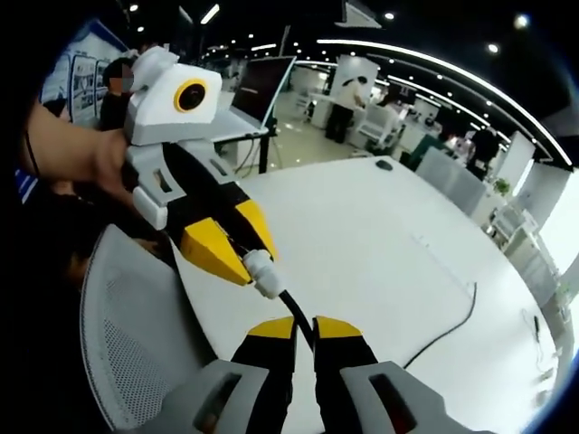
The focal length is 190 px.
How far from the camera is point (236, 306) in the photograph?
288 mm

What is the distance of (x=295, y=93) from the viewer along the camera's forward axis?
432.6 centimetres

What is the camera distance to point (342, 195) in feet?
1.952

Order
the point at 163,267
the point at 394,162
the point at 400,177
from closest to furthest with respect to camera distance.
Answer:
1. the point at 163,267
2. the point at 400,177
3. the point at 394,162

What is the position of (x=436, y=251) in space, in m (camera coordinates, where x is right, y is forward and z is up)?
(0.435, 0.486, -0.083)

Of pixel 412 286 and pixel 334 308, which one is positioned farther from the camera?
pixel 412 286

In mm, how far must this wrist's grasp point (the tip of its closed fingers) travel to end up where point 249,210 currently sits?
84

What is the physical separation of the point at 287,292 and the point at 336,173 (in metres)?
0.660

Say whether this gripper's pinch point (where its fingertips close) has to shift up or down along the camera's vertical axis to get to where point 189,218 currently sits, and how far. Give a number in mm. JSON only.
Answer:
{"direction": "up", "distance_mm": 66}

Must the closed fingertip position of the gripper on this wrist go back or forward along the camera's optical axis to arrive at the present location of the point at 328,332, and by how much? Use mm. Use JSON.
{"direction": "back", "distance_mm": 43}

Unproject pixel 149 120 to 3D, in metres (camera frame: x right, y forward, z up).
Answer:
(-0.103, 0.088, 0.073)

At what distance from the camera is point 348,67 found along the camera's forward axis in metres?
3.987

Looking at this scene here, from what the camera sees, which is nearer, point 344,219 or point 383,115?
point 344,219

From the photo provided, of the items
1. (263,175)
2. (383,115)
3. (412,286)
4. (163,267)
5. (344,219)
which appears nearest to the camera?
(163,267)

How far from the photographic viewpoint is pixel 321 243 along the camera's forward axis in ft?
1.410

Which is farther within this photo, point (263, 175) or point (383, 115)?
point (383, 115)

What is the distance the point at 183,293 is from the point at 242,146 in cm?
202.4

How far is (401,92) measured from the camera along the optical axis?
249.8cm

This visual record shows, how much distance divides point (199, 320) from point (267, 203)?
0.330 meters

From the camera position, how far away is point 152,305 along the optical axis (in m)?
0.203

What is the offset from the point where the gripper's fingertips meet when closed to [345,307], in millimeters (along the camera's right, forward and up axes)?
(82, 197, -90)

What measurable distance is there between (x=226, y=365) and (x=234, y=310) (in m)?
0.261

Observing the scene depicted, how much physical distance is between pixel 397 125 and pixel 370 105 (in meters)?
0.611

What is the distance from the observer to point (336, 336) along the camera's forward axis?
77mm

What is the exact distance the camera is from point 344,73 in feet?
13.515

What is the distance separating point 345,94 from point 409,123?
3.089m

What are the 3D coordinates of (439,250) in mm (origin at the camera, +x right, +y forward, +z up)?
(457, 497, -80)
